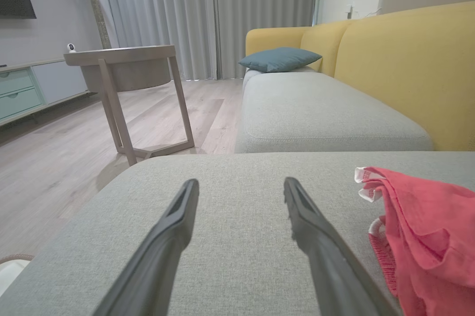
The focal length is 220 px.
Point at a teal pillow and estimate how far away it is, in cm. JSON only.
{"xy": [280, 59], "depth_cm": 154.8}
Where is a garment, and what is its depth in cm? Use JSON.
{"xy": [447, 248], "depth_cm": 13.7}
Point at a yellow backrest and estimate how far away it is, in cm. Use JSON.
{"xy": [432, 58], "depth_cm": 63.6}
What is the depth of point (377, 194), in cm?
20.9
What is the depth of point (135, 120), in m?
1.84
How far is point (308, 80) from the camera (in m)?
1.19
